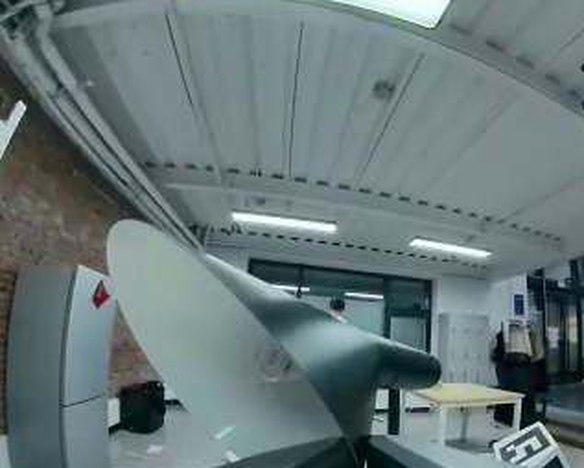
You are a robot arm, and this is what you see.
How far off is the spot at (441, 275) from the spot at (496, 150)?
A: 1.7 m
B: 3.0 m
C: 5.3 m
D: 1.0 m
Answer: B
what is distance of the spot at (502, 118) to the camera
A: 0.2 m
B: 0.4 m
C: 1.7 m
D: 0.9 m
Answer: C
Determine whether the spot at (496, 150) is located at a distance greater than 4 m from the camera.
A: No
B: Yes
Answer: A
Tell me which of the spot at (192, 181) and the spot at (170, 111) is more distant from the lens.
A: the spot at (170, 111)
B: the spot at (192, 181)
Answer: B
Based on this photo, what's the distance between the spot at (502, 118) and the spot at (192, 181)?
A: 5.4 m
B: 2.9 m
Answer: B
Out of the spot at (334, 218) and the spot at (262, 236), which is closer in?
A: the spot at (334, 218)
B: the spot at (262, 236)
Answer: A
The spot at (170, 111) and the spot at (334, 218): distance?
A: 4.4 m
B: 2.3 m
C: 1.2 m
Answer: B
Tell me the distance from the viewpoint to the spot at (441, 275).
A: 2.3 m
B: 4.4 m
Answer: B
